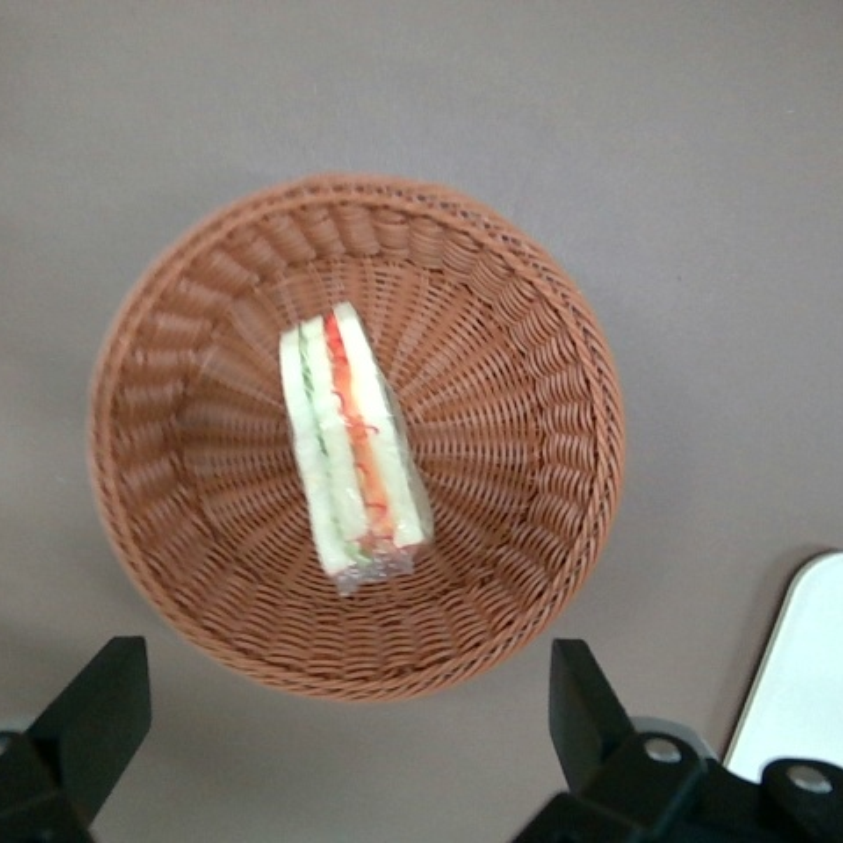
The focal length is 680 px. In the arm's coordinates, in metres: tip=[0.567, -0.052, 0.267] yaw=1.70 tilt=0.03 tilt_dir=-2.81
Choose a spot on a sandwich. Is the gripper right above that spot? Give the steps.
Sandwich: at (345, 453)
Where the gripper would land: (378, 503)
Error right in the image ≈ -0.017 m
Error up in the image ≈ 0.020 m
Image right, in the arm's axes = (cos(yaw), sin(yaw)) = (cos(1.70), sin(1.70)) = (-0.129, 0.992)
Image up, in the arm's axes = (-sin(yaw), cos(yaw)) = (-0.992, -0.129)
Move = error right * image right + error up * image up = -0.017 * (-0.129, 0.992) + 0.020 * (-0.992, -0.129) = (-0.018, -0.019) m
New position = tip + move = (0.567, -0.052) + (-0.018, -0.019) = (0.549, -0.071) m
Distance to move = sqrt((-0.018)^2 + (-0.019)^2) = 0.026 m
Lined up (within 0.02 m)? 0.026 >= 0.02, so no
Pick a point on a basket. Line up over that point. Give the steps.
Basket: at (533, 529)
Where the gripper would land: (378, 503)
Error right in the image ≈ 0.087 m
Error up in the image ≈ -0.041 m
Image right, in the arm's axes = (cos(yaw), sin(yaw)) = (cos(1.70), sin(1.70)) = (-0.129, 0.992)
Image up, in the arm's axes = (-sin(yaw), cos(yaw)) = (-0.992, -0.129)
Move = error right * image right + error up * image up = 0.087 * (-0.129, 0.992) + (-0.041) * (-0.992, -0.129) = (0.029, 0.092) m
New position = tip + move = (0.567, -0.052) + (0.029, 0.092) = (0.596, 0.040) m
Distance to move = sqrt(0.029^2 + 0.092^2) = 0.096 m
Lined up already (within 0.02 m)? 0.096 >= 0.02, so no
